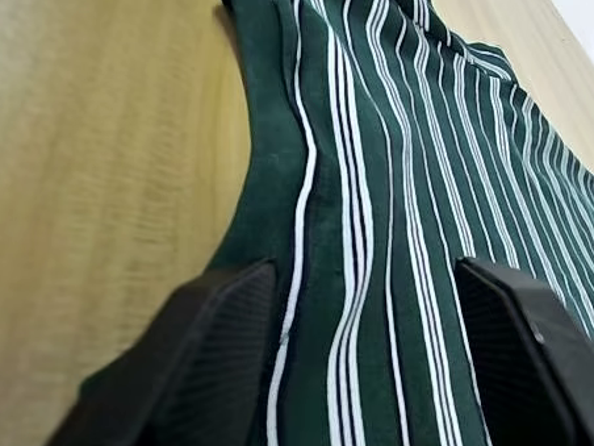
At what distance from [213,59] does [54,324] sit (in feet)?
0.365

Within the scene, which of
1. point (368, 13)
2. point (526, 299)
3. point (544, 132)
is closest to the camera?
point (526, 299)

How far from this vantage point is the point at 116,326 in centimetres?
10.2

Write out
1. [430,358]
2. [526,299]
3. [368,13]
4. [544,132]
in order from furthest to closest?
[544,132] > [368,13] > [430,358] > [526,299]

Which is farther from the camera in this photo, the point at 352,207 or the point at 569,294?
the point at 569,294

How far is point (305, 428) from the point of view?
0.342ft

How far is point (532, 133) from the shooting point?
0.317m

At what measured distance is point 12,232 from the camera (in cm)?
10.2

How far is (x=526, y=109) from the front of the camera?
1.058ft

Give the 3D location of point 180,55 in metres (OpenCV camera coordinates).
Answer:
(-0.042, -0.061, 0.153)

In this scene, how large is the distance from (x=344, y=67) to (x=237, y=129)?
6.1cm

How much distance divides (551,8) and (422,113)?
0.548 meters

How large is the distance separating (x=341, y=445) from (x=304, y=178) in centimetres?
9.1

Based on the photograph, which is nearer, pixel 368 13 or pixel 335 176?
pixel 335 176

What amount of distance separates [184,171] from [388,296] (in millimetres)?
80

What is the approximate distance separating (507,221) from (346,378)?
0.561 ft

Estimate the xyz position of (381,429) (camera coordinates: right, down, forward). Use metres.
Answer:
(0.025, 0.061, 0.115)

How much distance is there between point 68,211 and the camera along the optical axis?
4.28 inches

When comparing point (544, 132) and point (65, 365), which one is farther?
point (544, 132)

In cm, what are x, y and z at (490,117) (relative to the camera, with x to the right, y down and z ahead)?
(13.9, -7.6, 28.1)

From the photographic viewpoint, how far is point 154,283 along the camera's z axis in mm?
109

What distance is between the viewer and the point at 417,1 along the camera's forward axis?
0.253 meters

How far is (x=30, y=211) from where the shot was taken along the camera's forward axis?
4.14 inches
